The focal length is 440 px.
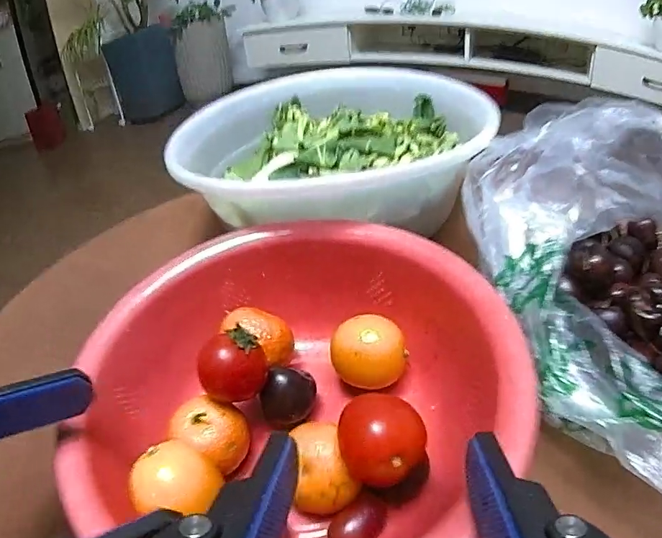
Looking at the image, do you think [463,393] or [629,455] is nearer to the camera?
[629,455]

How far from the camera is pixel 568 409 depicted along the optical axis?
0.495ft

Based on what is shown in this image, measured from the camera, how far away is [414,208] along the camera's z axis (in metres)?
0.252

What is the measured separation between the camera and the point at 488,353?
161mm

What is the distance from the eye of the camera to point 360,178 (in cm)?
21.2

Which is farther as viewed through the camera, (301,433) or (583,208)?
(583,208)

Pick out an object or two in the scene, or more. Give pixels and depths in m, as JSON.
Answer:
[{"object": "small grape tomato", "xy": [356, 523], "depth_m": 0.149}, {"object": "red tomato", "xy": [381, 439], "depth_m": 0.140}, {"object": "dark plum", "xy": [289, 397], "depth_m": 0.192}]

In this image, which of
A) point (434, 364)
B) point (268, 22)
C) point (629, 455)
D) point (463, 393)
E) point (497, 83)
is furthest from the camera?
point (268, 22)

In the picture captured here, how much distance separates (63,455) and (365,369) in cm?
13.9

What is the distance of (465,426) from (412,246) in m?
0.090

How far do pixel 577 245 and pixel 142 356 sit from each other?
9.50 inches

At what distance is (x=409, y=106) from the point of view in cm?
36.7

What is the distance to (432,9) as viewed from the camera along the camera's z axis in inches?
65.44

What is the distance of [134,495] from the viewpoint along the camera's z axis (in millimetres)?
139

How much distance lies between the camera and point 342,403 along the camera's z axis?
0.210m

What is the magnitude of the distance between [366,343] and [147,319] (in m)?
0.110

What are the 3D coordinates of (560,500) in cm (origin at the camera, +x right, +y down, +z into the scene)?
(9.9, 10.0, 15.4)

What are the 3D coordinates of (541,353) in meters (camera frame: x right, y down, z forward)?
(0.087, 0.034, 0.166)
